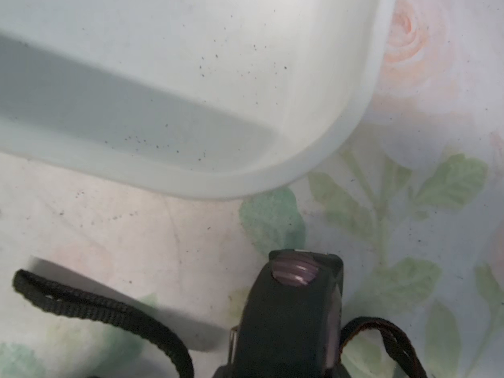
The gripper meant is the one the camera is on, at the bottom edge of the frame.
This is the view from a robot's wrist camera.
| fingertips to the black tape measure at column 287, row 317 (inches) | 1.0 |
